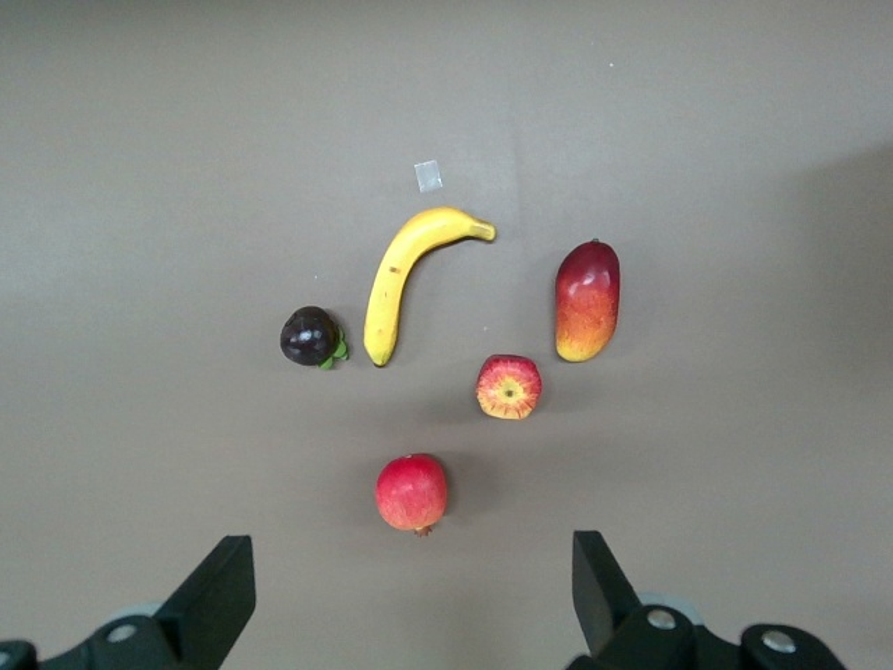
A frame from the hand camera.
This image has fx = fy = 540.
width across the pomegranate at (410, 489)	74 millimeters.
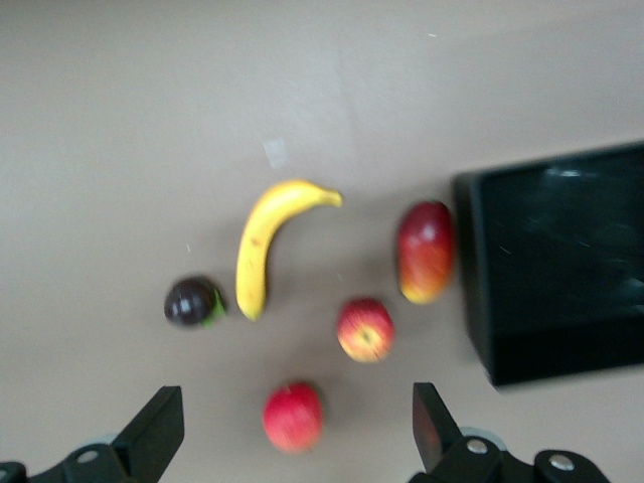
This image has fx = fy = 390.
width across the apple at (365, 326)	65 millimeters.
